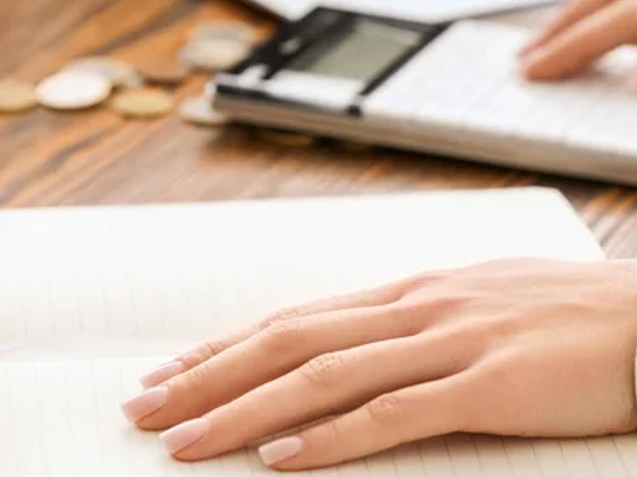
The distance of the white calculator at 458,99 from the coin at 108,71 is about 15.1 cm.
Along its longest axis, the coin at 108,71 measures 3.0 cm.
